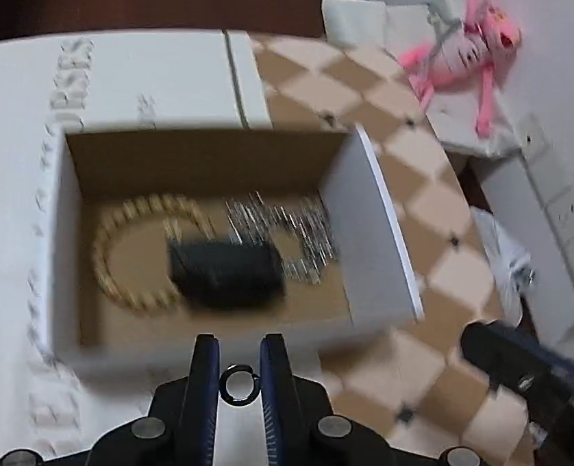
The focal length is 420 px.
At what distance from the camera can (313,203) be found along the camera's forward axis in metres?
0.303

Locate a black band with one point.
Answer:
(226, 268)

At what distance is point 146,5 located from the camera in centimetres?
103.7

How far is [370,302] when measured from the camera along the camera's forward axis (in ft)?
0.826

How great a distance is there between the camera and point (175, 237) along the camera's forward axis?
0.859 ft

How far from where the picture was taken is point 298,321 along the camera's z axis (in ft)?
0.859

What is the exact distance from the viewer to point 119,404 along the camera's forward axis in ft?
0.685

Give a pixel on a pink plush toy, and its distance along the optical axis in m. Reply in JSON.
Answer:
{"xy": [466, 44], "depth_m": 0.752}

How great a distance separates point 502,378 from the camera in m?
0.143

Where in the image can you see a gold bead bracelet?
[125, 271]

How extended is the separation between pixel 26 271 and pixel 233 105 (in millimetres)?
204

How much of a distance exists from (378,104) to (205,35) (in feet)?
0.579

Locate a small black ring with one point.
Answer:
(239, 386)

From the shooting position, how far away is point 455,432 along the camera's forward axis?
0.257 meters

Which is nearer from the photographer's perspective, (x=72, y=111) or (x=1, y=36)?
(x=72, y=111)

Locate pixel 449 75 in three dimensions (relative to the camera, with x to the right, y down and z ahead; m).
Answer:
(0.356, -0.333, 0.809)

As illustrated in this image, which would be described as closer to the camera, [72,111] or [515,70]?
[72,111]

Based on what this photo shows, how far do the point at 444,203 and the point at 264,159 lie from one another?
0.174 meters

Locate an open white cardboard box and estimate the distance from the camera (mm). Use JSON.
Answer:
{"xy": [377, 209], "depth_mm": 239}

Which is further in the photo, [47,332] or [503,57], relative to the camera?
[503,57]

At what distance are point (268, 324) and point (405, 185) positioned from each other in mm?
170

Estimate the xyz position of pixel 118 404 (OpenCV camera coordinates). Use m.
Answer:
(-0.093, 0.098, 0.208)
